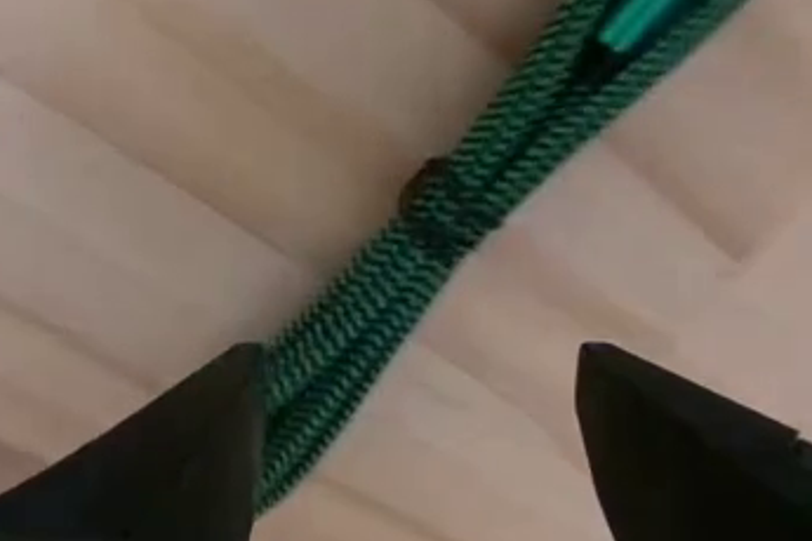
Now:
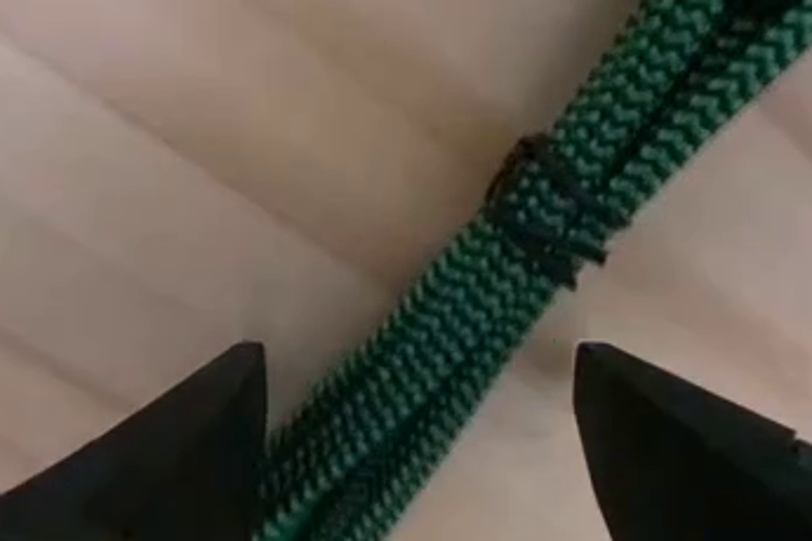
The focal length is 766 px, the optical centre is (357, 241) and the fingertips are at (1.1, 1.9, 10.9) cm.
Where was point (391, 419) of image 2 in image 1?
[311, 369]
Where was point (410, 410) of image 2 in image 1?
[327, 363]
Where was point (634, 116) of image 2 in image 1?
[504, 148]
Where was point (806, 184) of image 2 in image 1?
[643, 202]
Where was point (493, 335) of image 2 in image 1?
[398, 301]
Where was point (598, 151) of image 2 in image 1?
[480, 171]
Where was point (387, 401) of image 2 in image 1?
[310, 356]
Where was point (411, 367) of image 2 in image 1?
[334, 327]
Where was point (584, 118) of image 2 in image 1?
[473, 147]
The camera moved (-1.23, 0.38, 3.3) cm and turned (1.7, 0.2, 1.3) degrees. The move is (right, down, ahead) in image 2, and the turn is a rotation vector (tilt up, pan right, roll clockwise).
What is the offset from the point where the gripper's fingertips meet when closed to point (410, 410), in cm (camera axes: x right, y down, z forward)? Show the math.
Match in image 1: (327, 363)
Lens distortion: small
Corrected for the turn = (327, 363) rotated by (-1.7, -0.2, -1.3) degrees = (327, 387)
Parallax in x = 327 - 410 = -83 px
Pixels from centre = 327 - 357 = -30 px
Depth = (focal length * move right - pixels from centre * move ahead) / parallax = (766 * (-1.23) - (-30) * 3.3) / (-83) = (-942.18 - (-99)) / (-83) = -843.18 / (-83) = 10.2 cm
Right of the camera = (x - centre x) * depth / focal length = (410 - 357) * 10.2 / 766 = 0.7 cm
Down from the camera = (y - centre y) * depth / focal length = (410 - 241) * 10.2 / 766 = 2.3 cm
Offset = (right, down, depth) - fingertips = (0.7, 2.3, 10.2) - (1.1, 1.9, 10.9) = (-0.4, 0.4, -0.7) cm
Between the fingers? yes
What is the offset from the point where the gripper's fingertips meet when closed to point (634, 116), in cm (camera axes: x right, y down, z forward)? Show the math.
Match in image 1: (504, 148)
Lens distortion: small
Corrected for the turn = (504, 148) rotated by (-1.7, -0.2, -1.3) degrees = (499, 168)
Parallax in x = 499 - 634 = -135 px
Pixels from centre = 499 - 357 = 142 px
Depth = (focal length * move right - pixels from centre * move ahead) / parallax = (766 * (-1.23) - 142 * 3.3) / (-135) = (-942.18 - 468.6) / (-135) = -1410.78 / (-135) = 10.5 cm
Right of the camera = (x - centre x) * depth / focal length = (634 - 357) * 10.5 / 766 = 3.8 cm
Down from the camera = (y - centre y) * depth / focal length = (116 - 241) * 10.5 / 766 = -1.7 cm
Offset = (right, down, depth) - fingertips = (3.8, -1.7, 10.5) - (1.1, 1.9, 10.9) = (2.7, -3.6, -0.4) cm
Between the fingers? no
